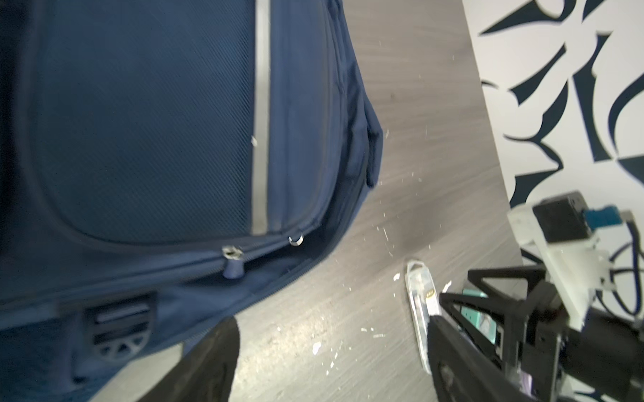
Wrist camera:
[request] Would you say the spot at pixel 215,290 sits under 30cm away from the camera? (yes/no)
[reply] Yes
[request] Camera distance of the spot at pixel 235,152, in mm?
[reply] Its depth is about 150mm.
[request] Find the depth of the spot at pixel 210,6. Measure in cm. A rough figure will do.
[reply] Roughly 15cm from the viewpoint.
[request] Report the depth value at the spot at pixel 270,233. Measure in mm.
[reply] About 163mm from the camera.
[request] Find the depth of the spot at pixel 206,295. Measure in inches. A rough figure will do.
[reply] Somewhere near 7in.
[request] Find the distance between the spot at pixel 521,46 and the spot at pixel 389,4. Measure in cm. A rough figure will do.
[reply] It's about 33cm.
